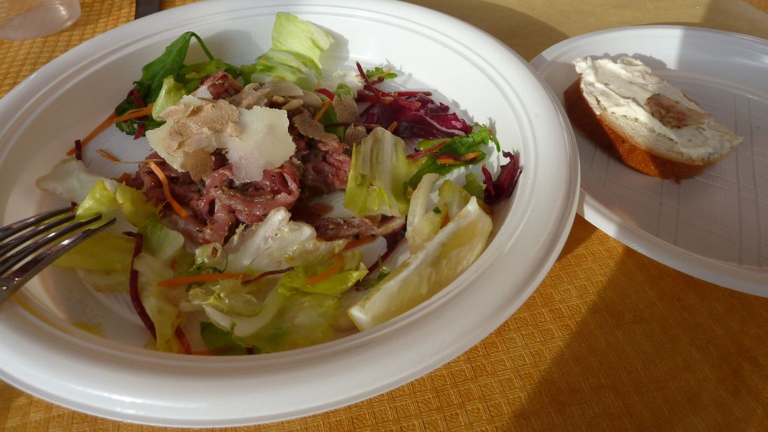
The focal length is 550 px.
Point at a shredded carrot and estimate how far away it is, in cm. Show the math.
Position in the image: (200, 279)
Endpoints: (156, 284), (247, 275)
Size in the image = sqrt((247 - 156)^2 + (284 - 275)^2) = 91 px
Actual size: about 2.9 cm
Distance from the camera = focal length * actual size / size in the image = 550 * 2.9 / 91 = 17.5 cm
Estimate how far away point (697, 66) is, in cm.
27.2
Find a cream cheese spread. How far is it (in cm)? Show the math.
Position in the image: (634, 106)
Endpoints: (573, 61), (728, 151)
Size in the image = sqrt((728 - 573)^2 + (151 - 61)^2) = 179 px
Actual size: about 7.8 cm
Distance from the camera = focal length * actual size / size in the image = 550 * 7.8 / 179 = 24.0 cm
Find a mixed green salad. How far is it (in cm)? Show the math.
Position in the image: (279, 198)
Endpoints: (40, 186), (520, 170)
Size in the image = sqrt((520 - 40)^2 + (186 - 170)^2) = 480 px
Actual size: about 17.0 cm
Distance from the camera = focal length * actual size / size in the image = 550 * 17.0 / 480 = 19.5 cm
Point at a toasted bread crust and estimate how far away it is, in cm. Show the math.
Position in the image: (621, 142)
Endpoints: (564, 104), (689, 177)
Size in the image = sqrt((689 - 564)^2 + (177 - 104)^2) = 145 px
Actual size: about 6.2 cm
Distance from the camera = focal length * actual size / size in the image = 550 * 6.2 / 145 = 23.5 cm
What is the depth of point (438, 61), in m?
0.24
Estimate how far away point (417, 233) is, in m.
0.18
